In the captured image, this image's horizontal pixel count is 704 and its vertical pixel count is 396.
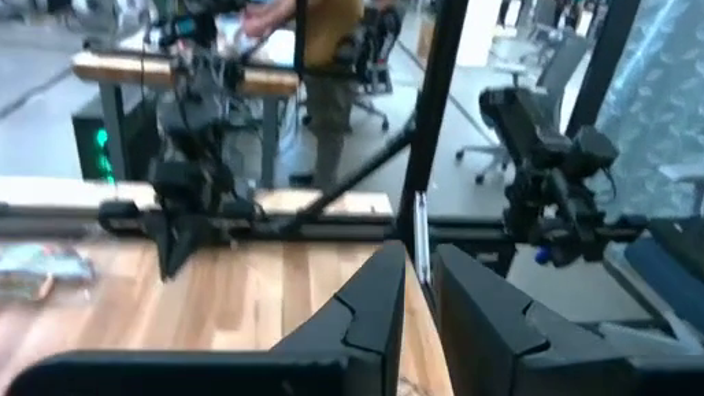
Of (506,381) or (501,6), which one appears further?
(501,6)

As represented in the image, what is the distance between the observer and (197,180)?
1.897ft

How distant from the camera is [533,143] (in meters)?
0.811

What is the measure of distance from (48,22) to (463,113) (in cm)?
477.6

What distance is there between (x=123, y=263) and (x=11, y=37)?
17.114 ft

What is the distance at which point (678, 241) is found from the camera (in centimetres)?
146.4

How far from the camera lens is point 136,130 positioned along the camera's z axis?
2034 millimetres

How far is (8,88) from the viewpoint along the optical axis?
11.671 ft

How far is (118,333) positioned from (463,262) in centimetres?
63.8

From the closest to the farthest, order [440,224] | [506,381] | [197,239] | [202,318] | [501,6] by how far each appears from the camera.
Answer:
[506,381], [197,239], [202,318], [440,224], [501,6]

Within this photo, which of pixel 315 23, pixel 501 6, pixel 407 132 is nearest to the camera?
pixel 407 132

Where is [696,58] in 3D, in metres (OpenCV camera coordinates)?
(1.608, -0.652, 1.920)

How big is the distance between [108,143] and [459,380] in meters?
2.130

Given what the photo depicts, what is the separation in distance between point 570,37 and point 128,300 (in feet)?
10.059

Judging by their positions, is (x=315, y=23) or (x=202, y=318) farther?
(x=315, y=23)

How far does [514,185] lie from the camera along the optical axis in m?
0.873

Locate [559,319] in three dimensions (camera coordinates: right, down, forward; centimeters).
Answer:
(3.2, 1.9, 6.6)

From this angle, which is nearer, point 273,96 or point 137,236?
point 137,236

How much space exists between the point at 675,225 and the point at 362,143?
2217mm

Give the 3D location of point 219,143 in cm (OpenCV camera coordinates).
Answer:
(-18.2, -7.6, 63.1)

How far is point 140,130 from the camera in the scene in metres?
2.082

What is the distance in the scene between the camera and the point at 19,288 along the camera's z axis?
0.639m

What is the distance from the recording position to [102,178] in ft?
6.906
